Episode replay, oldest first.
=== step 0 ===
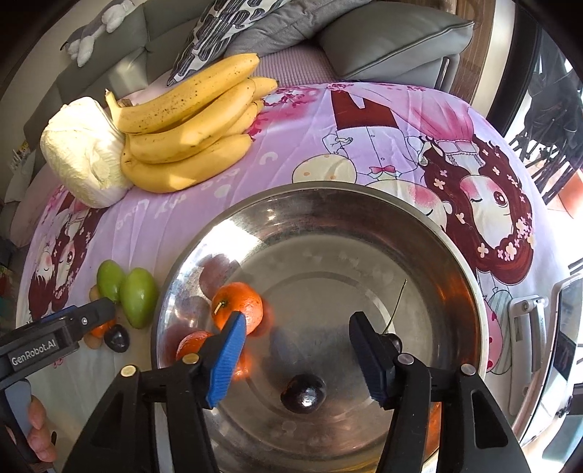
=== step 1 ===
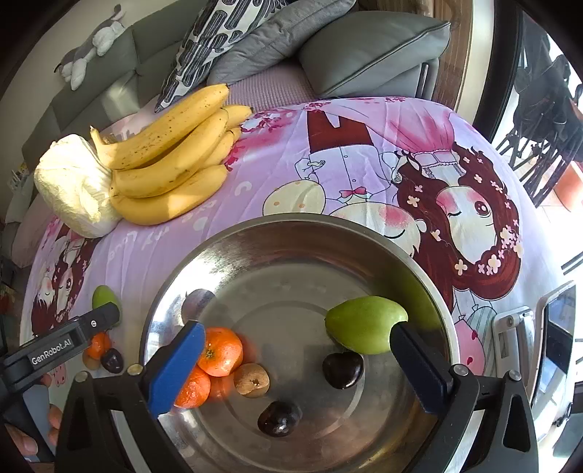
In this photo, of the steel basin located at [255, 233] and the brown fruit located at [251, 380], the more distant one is the steel basin.
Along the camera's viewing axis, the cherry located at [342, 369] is 0.128 m out.
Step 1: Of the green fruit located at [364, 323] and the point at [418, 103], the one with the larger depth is the point at [418, 103].
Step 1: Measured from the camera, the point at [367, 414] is 0.124 m away.
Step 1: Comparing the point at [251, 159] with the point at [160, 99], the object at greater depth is the point at [160, 99].
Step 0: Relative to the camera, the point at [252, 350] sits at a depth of 0.150 m.
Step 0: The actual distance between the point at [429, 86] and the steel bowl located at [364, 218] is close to 0.402 m.
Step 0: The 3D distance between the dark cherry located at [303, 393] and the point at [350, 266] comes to 0.097 m.
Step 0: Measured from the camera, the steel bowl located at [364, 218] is 0.162 m away.
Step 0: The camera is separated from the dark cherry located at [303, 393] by 0.115 m.
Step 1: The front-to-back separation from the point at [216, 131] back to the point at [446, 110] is 0.056 m.
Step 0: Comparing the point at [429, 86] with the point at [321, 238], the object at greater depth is the point at [429, 86].
